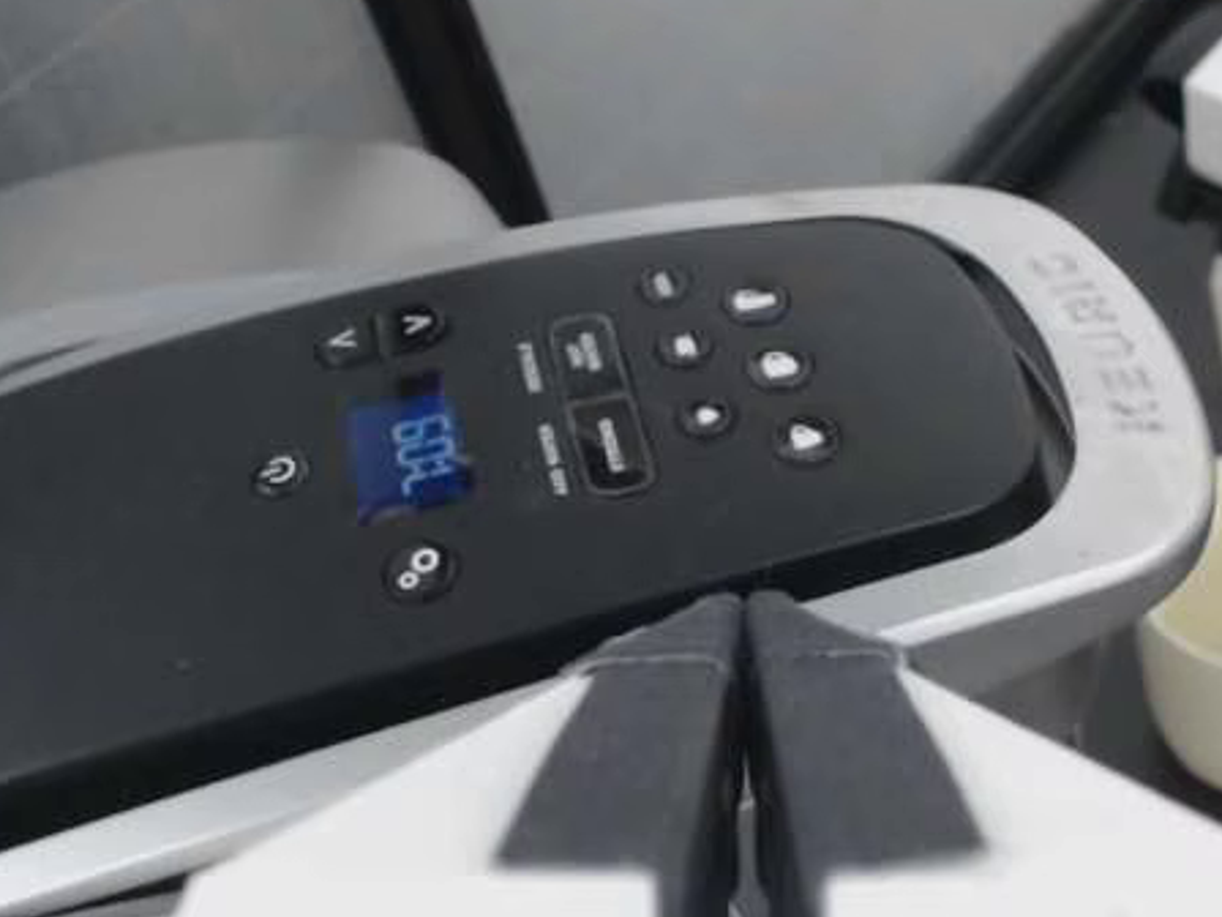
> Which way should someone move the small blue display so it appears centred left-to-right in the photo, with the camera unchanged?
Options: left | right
right
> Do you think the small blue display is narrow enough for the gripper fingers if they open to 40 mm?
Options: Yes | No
Yes
